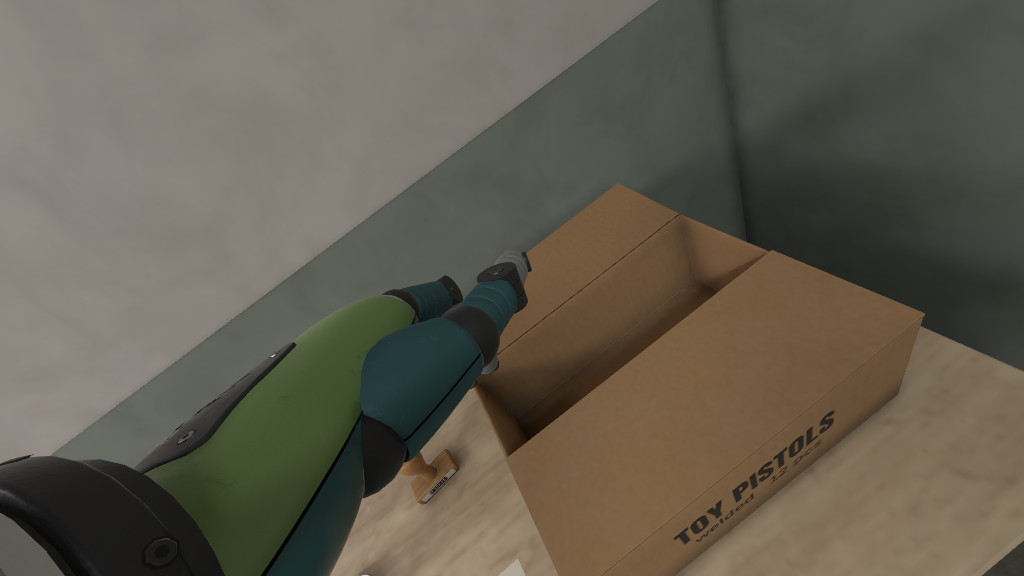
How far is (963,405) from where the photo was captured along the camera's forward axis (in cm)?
29.6

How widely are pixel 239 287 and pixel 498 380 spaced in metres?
0.397

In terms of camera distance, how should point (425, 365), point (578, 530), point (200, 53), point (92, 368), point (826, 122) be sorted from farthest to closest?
point (826, 122)
point (92, 368)
point (200, 53)
point (578, 530)
point (425, 365)

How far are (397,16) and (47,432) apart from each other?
2.409ft

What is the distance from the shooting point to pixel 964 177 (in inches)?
19.15

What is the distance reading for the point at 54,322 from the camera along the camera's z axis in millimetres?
469

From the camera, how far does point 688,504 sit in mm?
243

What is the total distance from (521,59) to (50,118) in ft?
1.742

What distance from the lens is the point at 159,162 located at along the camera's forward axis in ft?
1.434

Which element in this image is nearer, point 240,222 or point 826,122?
point 240,222

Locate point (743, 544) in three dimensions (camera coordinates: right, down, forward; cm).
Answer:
(18.6, 20.6, 30.4)

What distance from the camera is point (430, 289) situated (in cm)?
16.2

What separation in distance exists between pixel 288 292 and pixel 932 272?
3.280 ft

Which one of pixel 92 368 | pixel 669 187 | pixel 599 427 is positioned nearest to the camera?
pixel 599 427

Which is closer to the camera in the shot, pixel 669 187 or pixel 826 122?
pixel 826 122

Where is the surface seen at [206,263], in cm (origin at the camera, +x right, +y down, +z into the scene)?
(-40.6, -3.3, 50.4)

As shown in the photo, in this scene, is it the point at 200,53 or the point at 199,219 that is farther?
the point at 199,219

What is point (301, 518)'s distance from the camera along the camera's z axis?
0.066m

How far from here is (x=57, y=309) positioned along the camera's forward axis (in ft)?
1.522

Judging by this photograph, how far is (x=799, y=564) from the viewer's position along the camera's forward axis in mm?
282

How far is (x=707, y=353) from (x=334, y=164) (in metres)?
0.495

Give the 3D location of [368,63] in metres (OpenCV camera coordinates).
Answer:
(-0.178, -0.279, 0.471)

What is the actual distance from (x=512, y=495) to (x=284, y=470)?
406 millimetres
